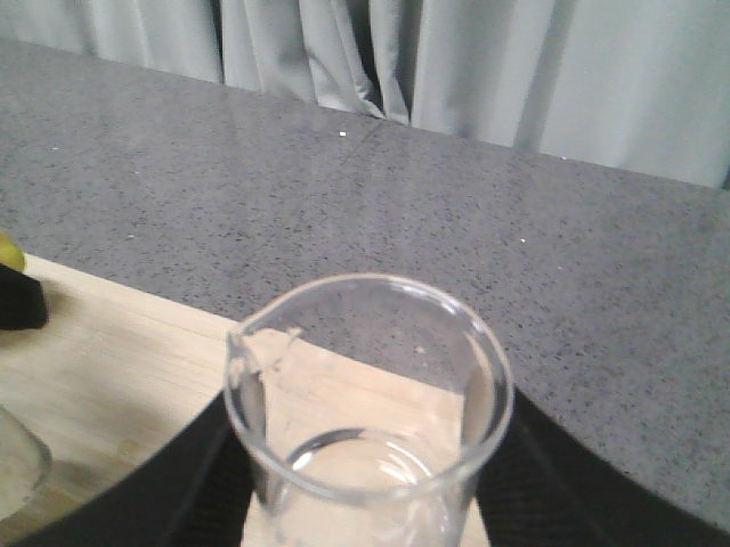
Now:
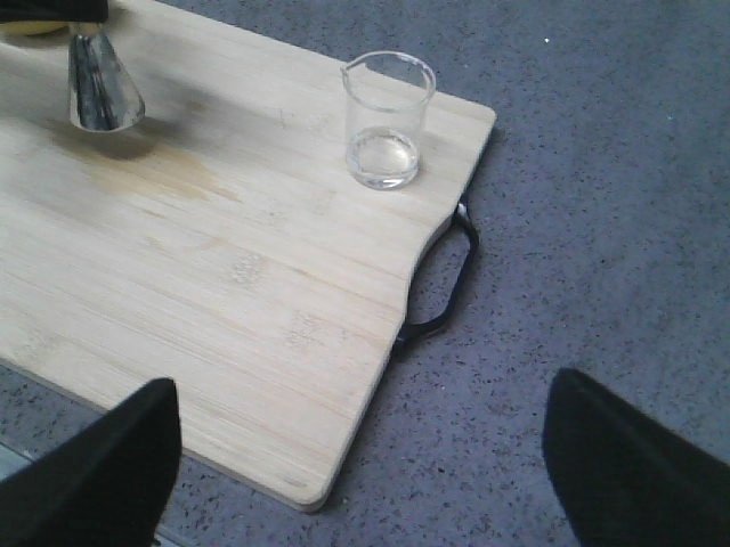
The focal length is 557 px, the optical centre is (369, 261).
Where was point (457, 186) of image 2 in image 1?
out of view
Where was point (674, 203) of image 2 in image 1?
out of view
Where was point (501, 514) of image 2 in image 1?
out of view
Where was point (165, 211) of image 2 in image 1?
out of view
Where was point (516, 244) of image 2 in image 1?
out of view
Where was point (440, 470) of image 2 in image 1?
out of view
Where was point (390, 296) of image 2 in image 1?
out of view
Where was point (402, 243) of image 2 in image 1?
out of view
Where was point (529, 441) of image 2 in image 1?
out of view
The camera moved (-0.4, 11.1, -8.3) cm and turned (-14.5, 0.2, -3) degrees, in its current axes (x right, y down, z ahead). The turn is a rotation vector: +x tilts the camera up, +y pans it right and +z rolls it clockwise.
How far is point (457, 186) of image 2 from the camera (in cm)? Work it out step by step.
Same point in image 1: out of view, so can't triangulate
Depth by eye ≈ 33.3 cm
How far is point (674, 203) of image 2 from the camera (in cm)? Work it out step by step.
Same point in image 1: out of view, so can't triangulate
Depth by eye ≈ 36.2 cm
